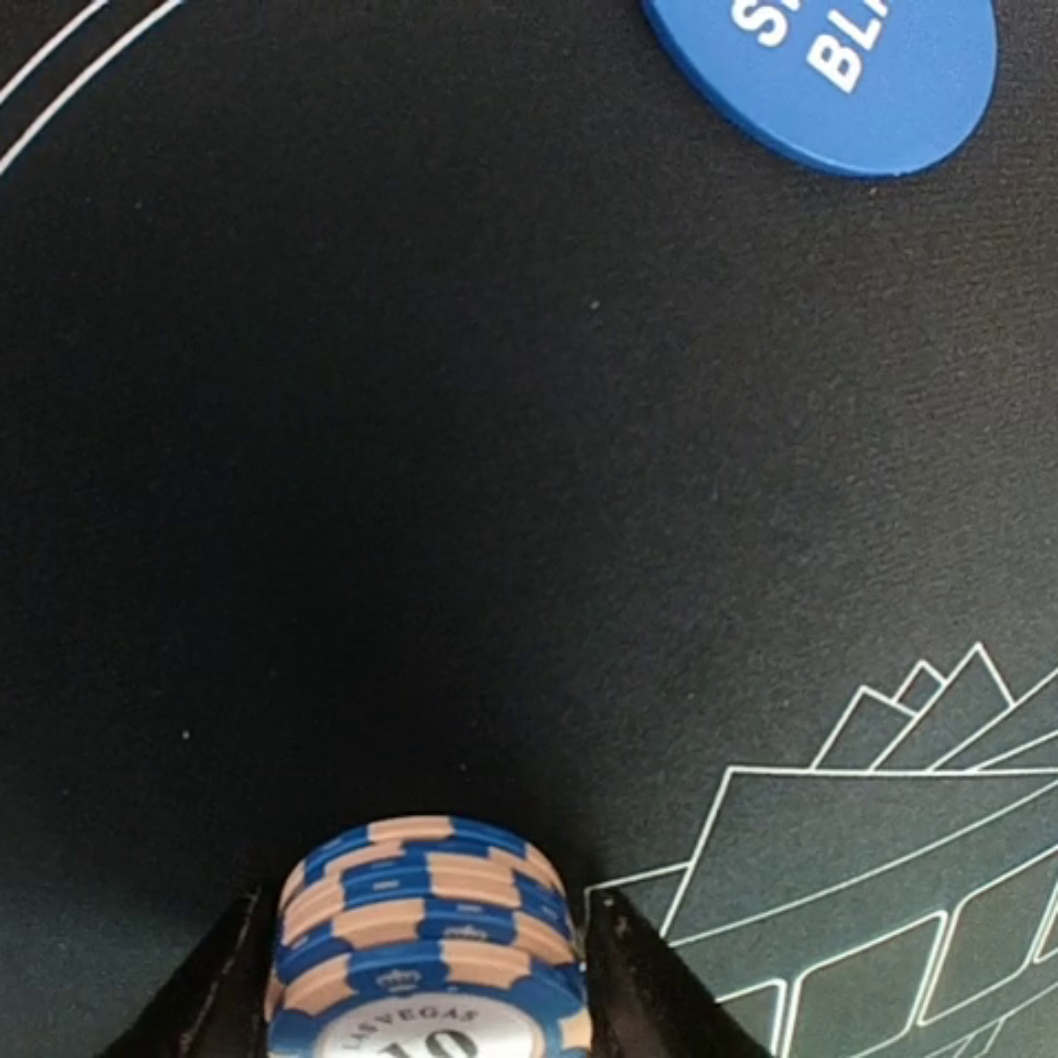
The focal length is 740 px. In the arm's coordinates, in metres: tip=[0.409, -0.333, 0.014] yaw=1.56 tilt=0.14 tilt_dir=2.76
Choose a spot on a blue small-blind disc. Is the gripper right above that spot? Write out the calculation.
Blue small-blind disc: at (854, 87)
Going straight down, the gripper lands at: (430, 923)
Error right in the picture ≈ 0.047 m
Error up in the picture ≈ 0.106 m
Picture right, in the arm's axes = (cos(yaw), sin(yaw)) = (cos(1.56), sin(1.56)) = (0.011, 1.000)
Picture up, in the arm's axes = (-sin(yaw), cos(yaw)) = (-1.000, 0.011)
Move = error right * picture right + error up * picture up = 0.047 * (0.011, 1.000) + 0.106 * (-1.000, 0.011) = (-0.105, 0.048) m
New position = tip + move = (0.409, -0.333) + (-0.105, 0.048) = (0.304, -0.285) m
Distance to move = sqrt((-0.105)^2 + 0.048^2) = 0.115 m
Lined up (within 0.02 m)? 0.115 >= 0.02, so no
